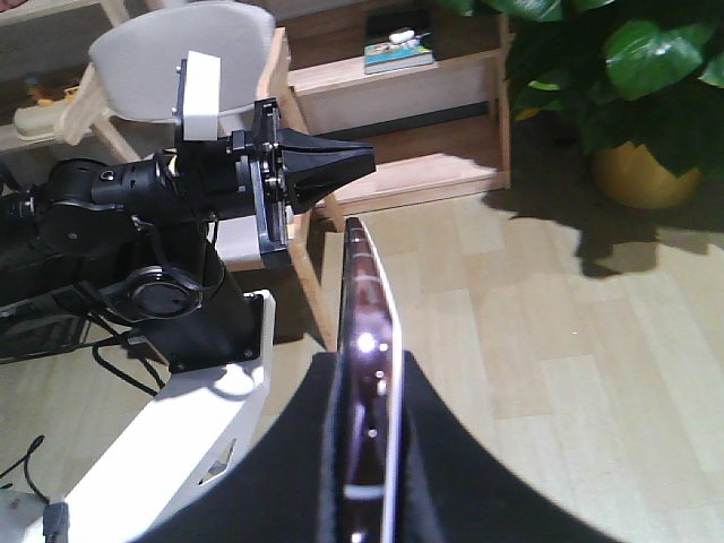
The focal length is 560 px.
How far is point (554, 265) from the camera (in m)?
1.536
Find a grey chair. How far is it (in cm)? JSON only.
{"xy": [170, 52], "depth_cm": 134.5}
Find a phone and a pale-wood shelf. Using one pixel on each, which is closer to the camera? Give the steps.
Phone: at (364, 282), depth ~ 12.9 cm
Pale-wood shelf: at (420, 180), depth ~ 178.4 cm
Comparison: 12.9 < 178.4
Answer: phone
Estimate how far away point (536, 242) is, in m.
1.600
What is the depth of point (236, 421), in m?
0.524
